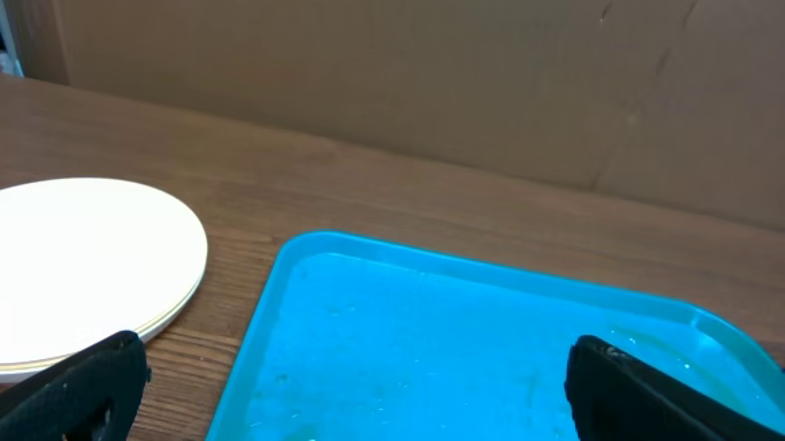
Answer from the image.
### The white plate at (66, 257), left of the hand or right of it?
Left

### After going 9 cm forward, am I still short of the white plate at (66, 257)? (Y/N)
Y

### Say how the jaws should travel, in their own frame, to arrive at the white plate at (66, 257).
21.8 cm left; 10.9 cm down; 20.2 cm forward

